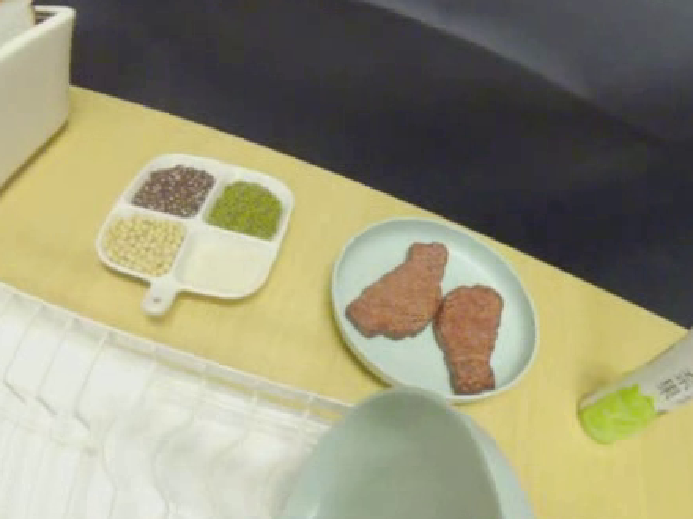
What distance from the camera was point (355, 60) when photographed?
22.05 inches

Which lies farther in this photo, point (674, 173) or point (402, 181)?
point (402, 181)

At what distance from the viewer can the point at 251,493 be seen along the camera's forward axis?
1.090ft

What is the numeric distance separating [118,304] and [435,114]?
0.42 metres

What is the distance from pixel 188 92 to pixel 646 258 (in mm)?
707

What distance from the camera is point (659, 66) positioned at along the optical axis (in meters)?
0.45

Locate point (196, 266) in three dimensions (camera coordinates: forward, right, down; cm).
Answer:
(46.0, -14.3, 0.2)

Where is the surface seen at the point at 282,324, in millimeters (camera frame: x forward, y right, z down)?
(450, -58, 63)

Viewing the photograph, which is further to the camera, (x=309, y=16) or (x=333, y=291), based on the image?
(x=309, y=16)

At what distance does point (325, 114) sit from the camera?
0.62m

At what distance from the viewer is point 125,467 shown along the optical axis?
31.9 cm

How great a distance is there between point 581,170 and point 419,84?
23.8cm

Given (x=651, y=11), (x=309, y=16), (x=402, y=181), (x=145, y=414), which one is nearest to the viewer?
(x=145, y=414)

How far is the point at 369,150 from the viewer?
2.130ft

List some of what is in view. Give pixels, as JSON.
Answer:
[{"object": "white dish rack", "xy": [35, 469]}, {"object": "pale plate", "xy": [389, 516]}]

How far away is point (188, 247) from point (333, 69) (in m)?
0.29

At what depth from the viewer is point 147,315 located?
1.360 ft

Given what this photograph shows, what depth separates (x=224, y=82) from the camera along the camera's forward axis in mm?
617
